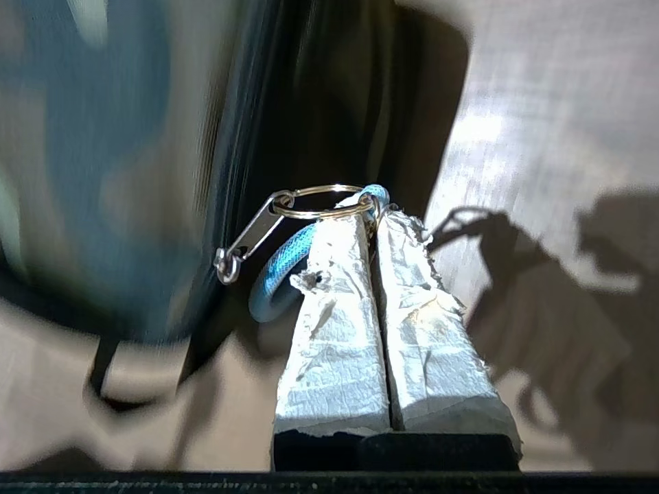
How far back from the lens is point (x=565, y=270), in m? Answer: The depth is 0.258 m.
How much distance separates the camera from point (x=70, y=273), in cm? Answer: Maybe 18.8 cm.
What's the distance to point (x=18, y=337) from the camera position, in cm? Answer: Roughly 48.0 cm from the viewpoint.
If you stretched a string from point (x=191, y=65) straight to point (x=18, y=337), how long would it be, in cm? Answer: 47.3 cm or so.
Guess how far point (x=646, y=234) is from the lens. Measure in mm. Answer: About 240 mm from the camera.
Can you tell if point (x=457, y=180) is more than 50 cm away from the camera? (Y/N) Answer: N
